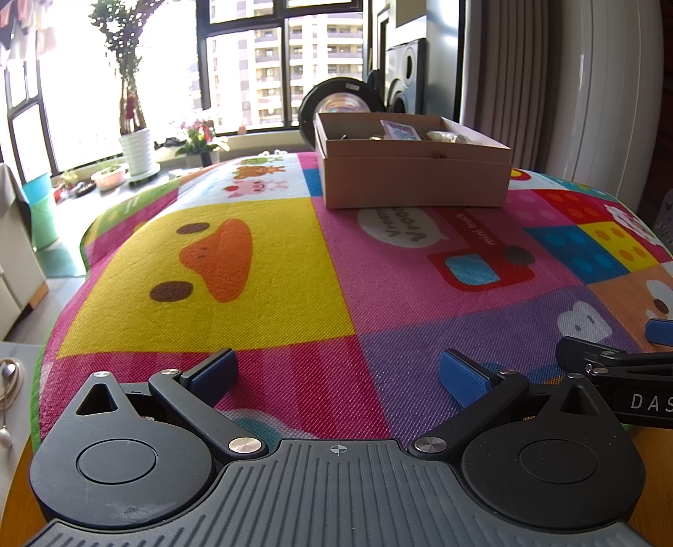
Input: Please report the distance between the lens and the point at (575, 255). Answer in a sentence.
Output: It's 24.0 centimeters away.
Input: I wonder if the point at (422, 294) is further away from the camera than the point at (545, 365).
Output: yes
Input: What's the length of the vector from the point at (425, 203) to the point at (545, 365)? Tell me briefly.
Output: About 20.3 centimeters.
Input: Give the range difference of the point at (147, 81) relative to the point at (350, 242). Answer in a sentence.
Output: The point at (147, 81) is 162.9 centimeters farther back.
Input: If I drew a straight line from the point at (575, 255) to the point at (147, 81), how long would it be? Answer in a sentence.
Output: I'd say 291.7 centimeters.
